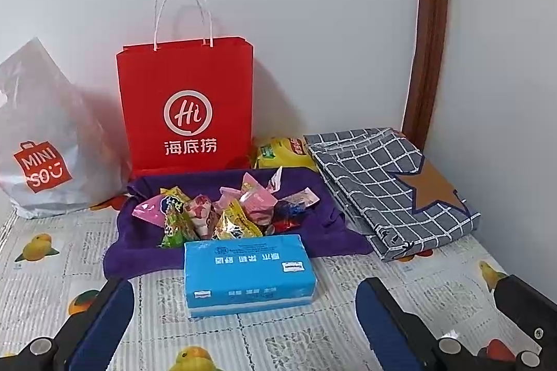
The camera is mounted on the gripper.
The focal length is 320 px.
The red paper bag at pixel (186,93) stays where it is. Does the yellow snack pack at pixel (280,151) need to be moved left or right to reach it? Answer in JSON.
Answer: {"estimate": "left"}
Left or right: which way does the red paper bag at pixel (186,93) travel to reach the grey checked cloth at pixel (358,163) in this shot? Answer in JSON.
Answer: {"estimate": "right"}
Relative to the white plastic Miniso bag at pixel (42,147), is the yellow snack pack at pixel (280,151) on the left or the right in the image? Answer in JSON.
Answer: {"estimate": "right"}
In the image, to move the white plastic Miniso bag at pixel (42,147) to the purple cloth at pixel (136,254), is the direction down or up? Answer in JSON.
Answer: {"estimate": "down"}
The yellow snack pack at pixel (280,151) stays put; to reach it, must the purple cloth at pixel (136,254) move farther from the camera or closer to it? Answer in JSON.
Answer: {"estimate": "farther"}
